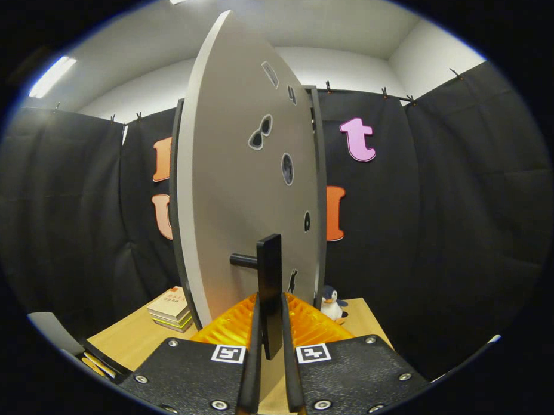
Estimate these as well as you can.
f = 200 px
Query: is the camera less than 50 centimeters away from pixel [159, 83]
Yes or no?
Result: no
